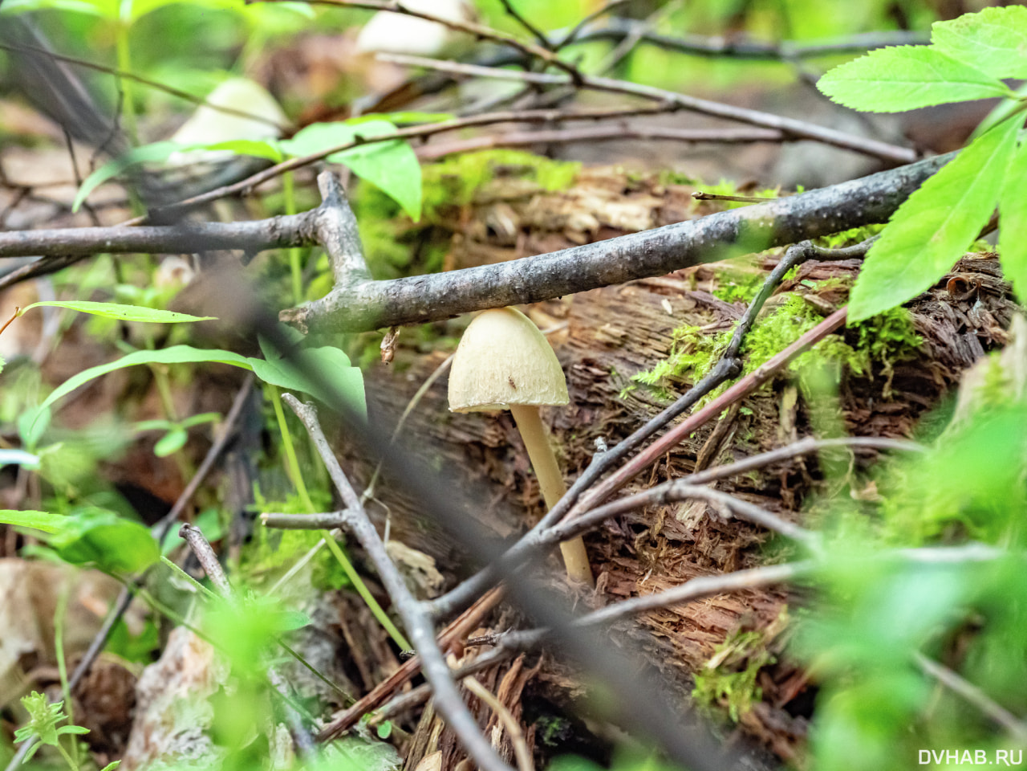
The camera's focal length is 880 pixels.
**How wide is the dry stick seen at column 613, row 257 where the fingers would close on it?**
1.1 centimetres.

**How long does the mushroom seen at column 521, row 389 measure from end to end?
a: 7.8 centimetres
b: 15.5 centimetres
c: 30.7 centimetres**
a

**The dead twig seen at column 674, row 99 or the dry stick seen at column 613, row 257: which one is nearer the camera?
a: the dead twig
b: the dry stick**
b

**would the mushroom seen at column 521, row 389 be more than 2 centimetres across
a: No
b: Yes**
b

**The dead twig seen at column 674, row 99 — how wide is it in reality?**
0.5 centimetres.

**The mushroom seen at column 521, row 389 — depth?
a: 12.2 centimetres
b: 6.5 centimetres
c: 3.4 centimetres
d: 23.1 centimetres**
d

